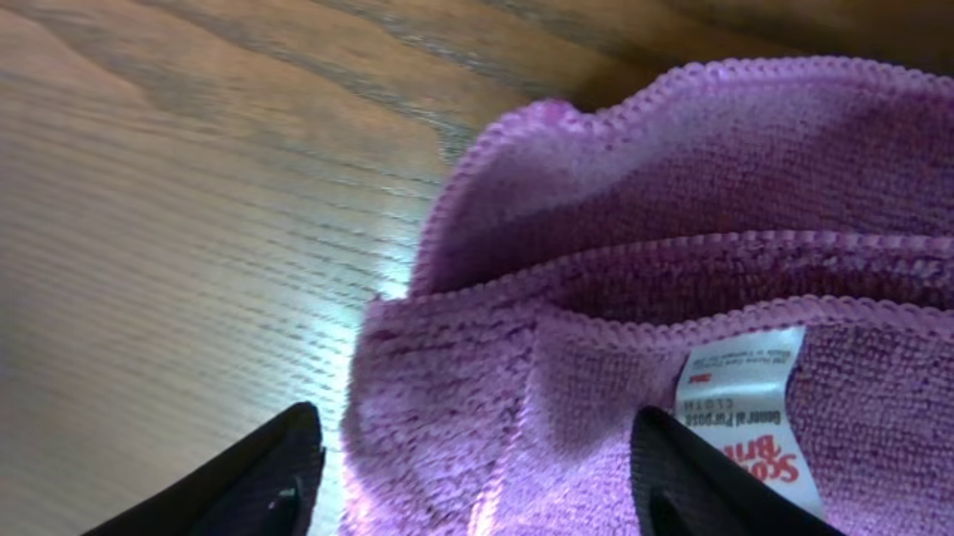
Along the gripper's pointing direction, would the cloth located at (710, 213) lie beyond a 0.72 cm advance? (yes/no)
Yes
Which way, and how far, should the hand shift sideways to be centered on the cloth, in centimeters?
Right: 5 cm
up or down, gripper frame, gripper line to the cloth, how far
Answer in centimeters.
Up: 4 cm
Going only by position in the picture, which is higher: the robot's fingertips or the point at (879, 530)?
The robot's fingertips
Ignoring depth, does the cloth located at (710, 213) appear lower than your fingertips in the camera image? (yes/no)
No
